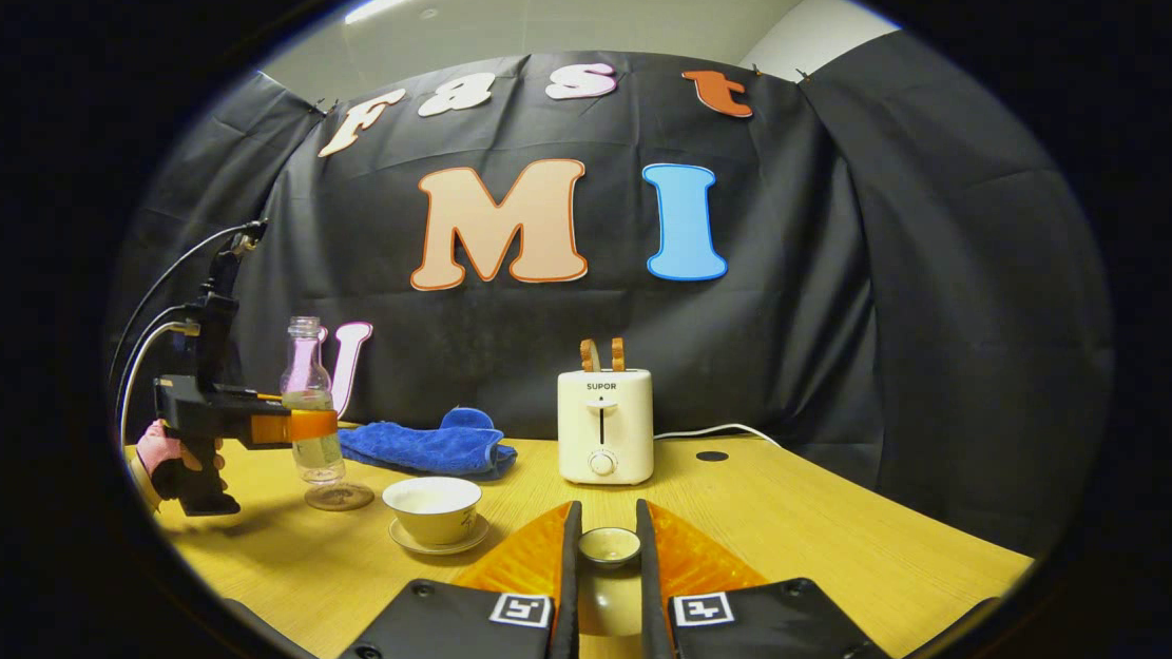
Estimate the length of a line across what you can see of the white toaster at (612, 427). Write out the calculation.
Real size ≈ 12.8 cm
Edges: (558, 427), (652, 427)
Apparent size = 652 - 558 = 94 px
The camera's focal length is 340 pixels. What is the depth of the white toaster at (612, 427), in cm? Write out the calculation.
Depth = focal length · real size / apparent size = 340 · 12.8 / 94 = 46.3 cm
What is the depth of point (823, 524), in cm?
25.3
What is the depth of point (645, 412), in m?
0.44
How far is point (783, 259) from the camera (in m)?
0.63
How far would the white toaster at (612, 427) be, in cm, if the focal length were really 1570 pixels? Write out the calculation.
Depth = focal length · real size / apparent size = 1570 · 12.8 / 94 = 213.8 cm
